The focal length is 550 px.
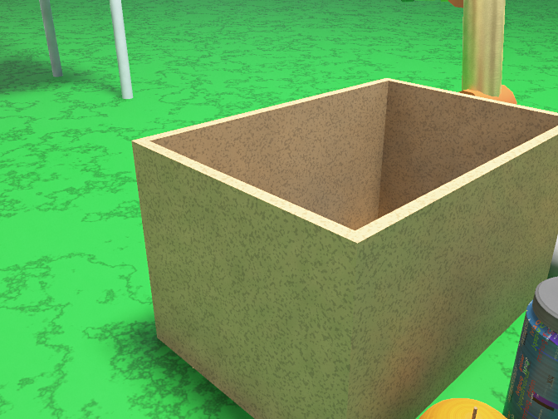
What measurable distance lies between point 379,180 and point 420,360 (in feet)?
1.20

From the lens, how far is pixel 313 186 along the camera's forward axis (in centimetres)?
67.7

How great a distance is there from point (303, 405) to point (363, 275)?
0.464 feet

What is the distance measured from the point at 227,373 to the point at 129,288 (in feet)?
0.76

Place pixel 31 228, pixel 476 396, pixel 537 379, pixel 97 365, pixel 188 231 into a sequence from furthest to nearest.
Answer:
pixel 31 228, pixel 97 365, pixel 476 396, pixel 188 231, pixel 537 379

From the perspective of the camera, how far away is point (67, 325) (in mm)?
614

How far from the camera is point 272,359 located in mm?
436

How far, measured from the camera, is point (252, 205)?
39.2cm

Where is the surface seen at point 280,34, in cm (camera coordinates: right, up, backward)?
(0.7, 81.0, -253.9)

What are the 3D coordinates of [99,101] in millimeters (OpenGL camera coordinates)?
(-470, 284, -1465)

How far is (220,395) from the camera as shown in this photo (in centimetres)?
51.6

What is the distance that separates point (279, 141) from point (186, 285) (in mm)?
198

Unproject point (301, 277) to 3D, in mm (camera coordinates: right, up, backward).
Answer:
(15, -47, -377)

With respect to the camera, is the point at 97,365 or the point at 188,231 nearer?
the point at 188,231

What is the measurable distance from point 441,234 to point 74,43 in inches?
86.69

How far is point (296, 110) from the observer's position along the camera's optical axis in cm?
61.3

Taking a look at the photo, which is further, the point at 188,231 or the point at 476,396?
the point at 476,396

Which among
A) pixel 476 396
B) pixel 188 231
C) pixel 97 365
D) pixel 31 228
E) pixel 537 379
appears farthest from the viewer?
pixel 31 228

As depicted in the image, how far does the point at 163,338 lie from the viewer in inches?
22.85

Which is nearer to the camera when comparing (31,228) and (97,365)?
(97,365)

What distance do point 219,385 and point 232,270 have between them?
143 millimetres

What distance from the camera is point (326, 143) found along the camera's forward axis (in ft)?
2.19

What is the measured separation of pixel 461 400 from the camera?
0.41 meters
